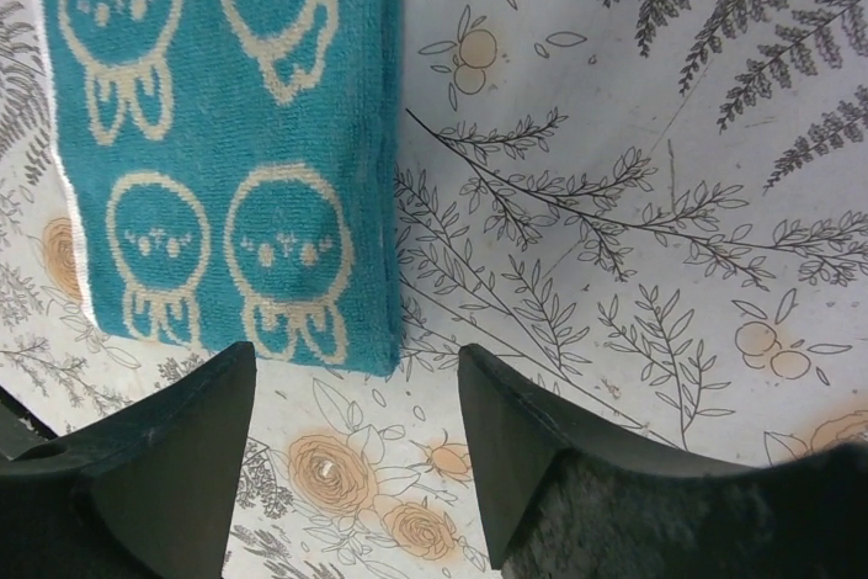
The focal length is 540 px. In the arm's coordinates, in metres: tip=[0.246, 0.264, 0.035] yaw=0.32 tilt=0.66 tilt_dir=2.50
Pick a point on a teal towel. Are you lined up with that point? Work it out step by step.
Teal towel: at (224, 89)
Where the gripper would land if lowered vertically: (380, 326)
Error right in the image ≈ -0.049 m
Error up in the image ≈ 0.069 m
Image right, in the arm's axes = (cos(yaw), sin(yaw)) = (cos(0.32), sin(0.32)) = (0.949, 0.315)
Image up, in the arm's axes = (-sin(yaw), cos(yaw)) = (-0.315, 0.949)
Move = error right × image right + error up × image up = -0.049 × (0.949, 0.315) + 0.069 × (-0.315, 0.949) = (-0.068, 0.050) m
New position = tip + move = (0.246, 0.264) + (-0.068, 0.050) = (0.178, 0.314) m
Distance to move = √((-0.068)² + 0.050²) = 0.084 m
Lined up (within 0.02 m)? 0.084 ≥ 0.02, so no
